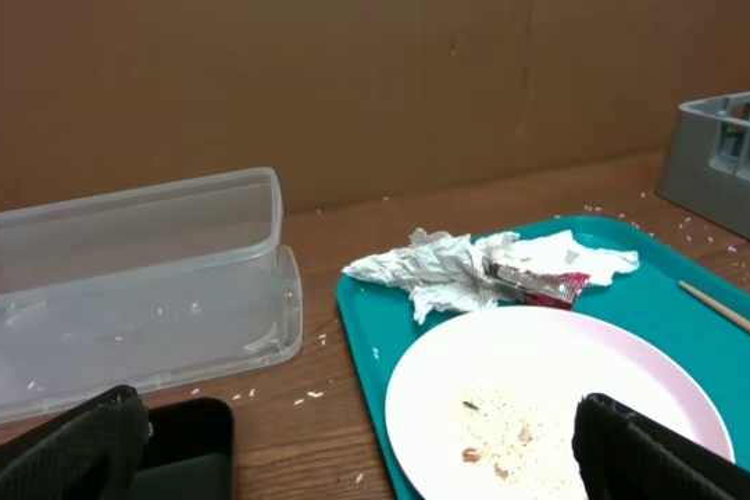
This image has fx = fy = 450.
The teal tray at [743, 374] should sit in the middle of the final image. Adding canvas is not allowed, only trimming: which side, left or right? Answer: Left
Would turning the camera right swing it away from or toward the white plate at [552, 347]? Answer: Toward
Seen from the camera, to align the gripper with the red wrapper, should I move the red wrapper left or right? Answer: Left
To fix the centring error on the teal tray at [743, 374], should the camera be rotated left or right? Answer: Right
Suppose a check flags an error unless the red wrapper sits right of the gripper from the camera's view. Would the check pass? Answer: Yes
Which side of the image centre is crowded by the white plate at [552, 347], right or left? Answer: Right
